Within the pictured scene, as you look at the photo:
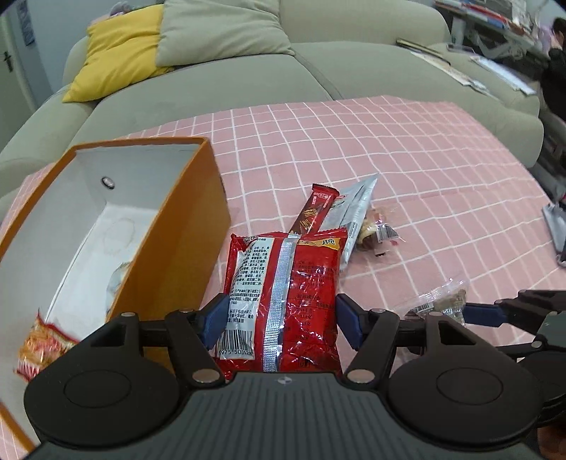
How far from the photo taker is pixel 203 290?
0.815 feet

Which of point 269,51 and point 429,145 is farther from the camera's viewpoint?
point 269,51

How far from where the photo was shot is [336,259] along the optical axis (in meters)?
0.160

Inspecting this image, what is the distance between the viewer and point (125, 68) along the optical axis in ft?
1.978

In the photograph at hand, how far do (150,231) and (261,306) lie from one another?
0.282ft

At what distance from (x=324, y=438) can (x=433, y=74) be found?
0.966 metres

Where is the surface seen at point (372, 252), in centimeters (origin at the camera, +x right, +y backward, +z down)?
(9.6, -27.8, 1.7)

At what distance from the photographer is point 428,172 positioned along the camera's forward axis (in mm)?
355

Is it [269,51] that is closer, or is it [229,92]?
[229,92]

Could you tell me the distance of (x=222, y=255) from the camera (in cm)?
27.8

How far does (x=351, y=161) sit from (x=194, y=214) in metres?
0.249

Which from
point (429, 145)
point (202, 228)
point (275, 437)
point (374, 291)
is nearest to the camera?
point (275, 437)

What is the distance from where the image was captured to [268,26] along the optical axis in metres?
0.681

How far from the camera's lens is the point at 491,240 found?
0.276 metres

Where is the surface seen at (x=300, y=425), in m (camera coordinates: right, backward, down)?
(0.003, -0.044, 0.039)

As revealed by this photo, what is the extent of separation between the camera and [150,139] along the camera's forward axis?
0.737 ft

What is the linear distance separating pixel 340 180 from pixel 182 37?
2.361ft

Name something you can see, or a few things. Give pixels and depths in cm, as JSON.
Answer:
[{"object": "orange box", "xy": [184, 226], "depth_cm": 19.7}, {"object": "red snack bag", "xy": [283, 294], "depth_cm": 13.9}]
